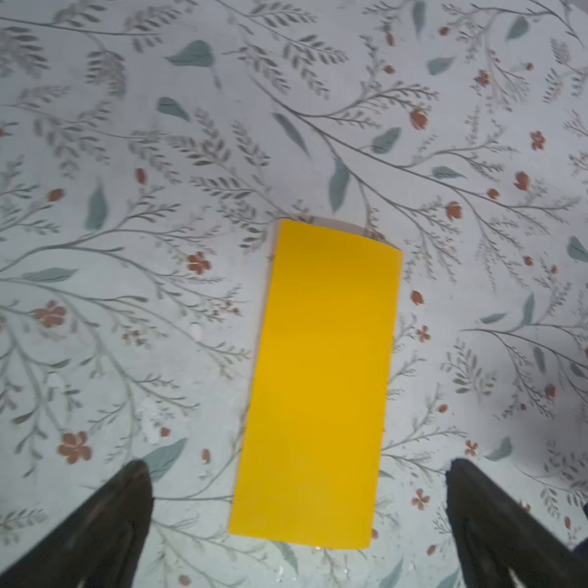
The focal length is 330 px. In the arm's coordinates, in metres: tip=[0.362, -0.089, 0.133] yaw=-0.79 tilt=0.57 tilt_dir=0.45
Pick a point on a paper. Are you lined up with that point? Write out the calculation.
Paper: at (308, 466)
Spot straight below the gripper: (258, 387)
Offset right in the image: about 0.036 m
Offset up in the image: about -0.052 m
Image right, in the arm's axes = (cos(yaw), sin(yaw)) = (cos(-0.79), sin(-0.79)) = (0.704, -0.710)
Image up, in the arm's axes = (-sin(yaw), cos(yaw)) = (0.710, 0.704)
Move = offset right * image right + offset up * image up = 0.036 * (0.704, -0.710) + (-0.052) * (0.710, 0.704) = (-0.012, -0.062) m
New position = tip + move = (0.362, -0.089) + (-0.012, -0.062) = (0.350, -0.151) m
Length of the move = sqrt((-0.012)^2 + (-0.062)^2) = 0.063 m
Lined up (within 0.02 m)? 0.063 >= 0.02, so no
